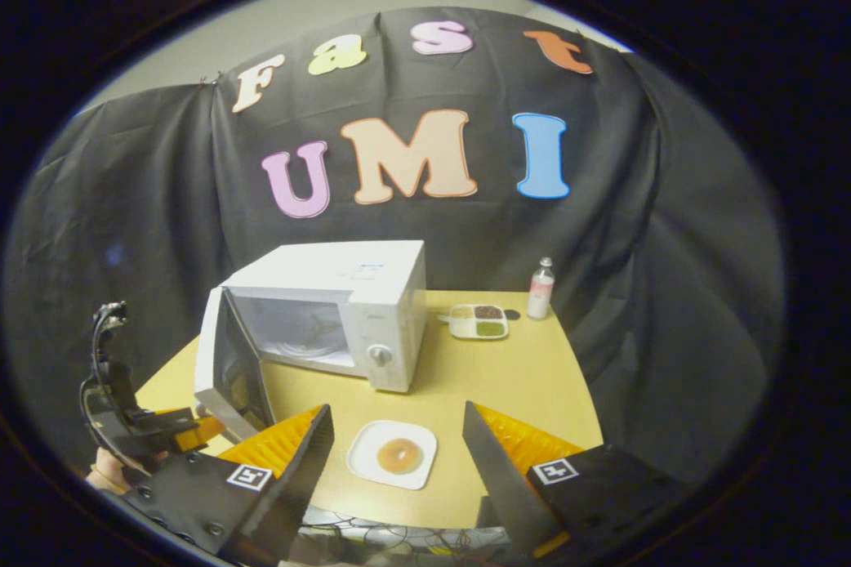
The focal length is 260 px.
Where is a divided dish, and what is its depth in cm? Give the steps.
Position in the image: (478, 321)
Edge pixels: (447, 322), (507, 322)
Span in pixels = 507 − 447 = 60 px
Actual span ≈ 16.1 cm
Distance = focal length × actual span ÷ span in pixels = 260 × 16.1 ÷ 60 = 69.8 cm
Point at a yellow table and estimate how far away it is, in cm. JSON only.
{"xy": [525, 384], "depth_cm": 46.1}
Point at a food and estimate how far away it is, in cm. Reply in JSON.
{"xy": [398, 455], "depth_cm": 35.8}
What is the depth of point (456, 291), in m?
0.835
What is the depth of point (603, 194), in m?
0.507
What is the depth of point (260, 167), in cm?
71.1
